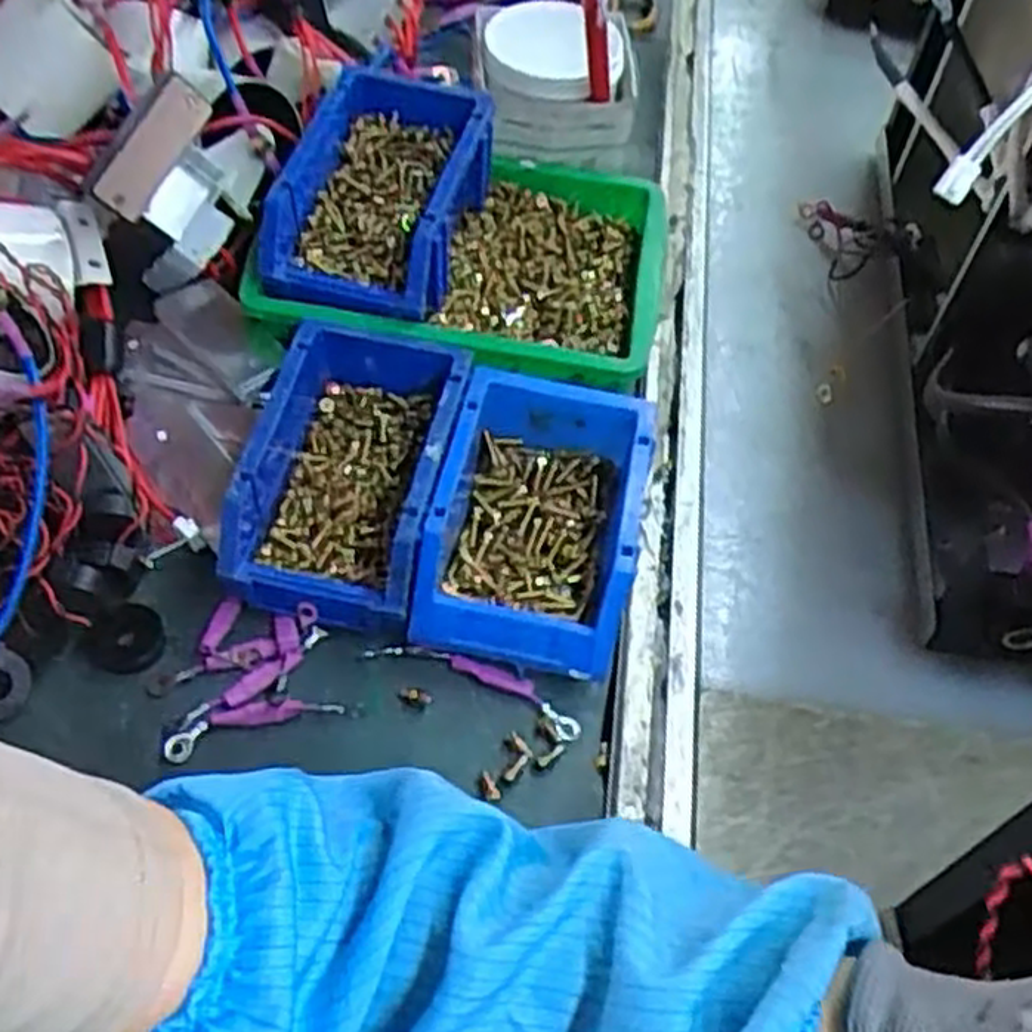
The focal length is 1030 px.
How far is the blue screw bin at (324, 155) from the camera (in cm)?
64.2
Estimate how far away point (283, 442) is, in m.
0.542
